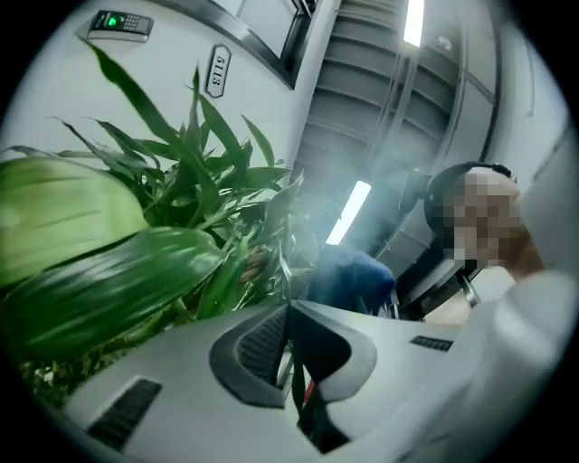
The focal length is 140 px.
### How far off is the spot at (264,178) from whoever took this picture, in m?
0.268 meters

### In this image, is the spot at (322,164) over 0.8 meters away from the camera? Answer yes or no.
Yes

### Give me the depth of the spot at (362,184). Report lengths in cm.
157.9 centimeters

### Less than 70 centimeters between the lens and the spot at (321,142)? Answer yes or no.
No

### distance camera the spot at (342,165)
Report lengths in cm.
180.7 centimeters

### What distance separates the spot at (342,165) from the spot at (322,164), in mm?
294 millimeters

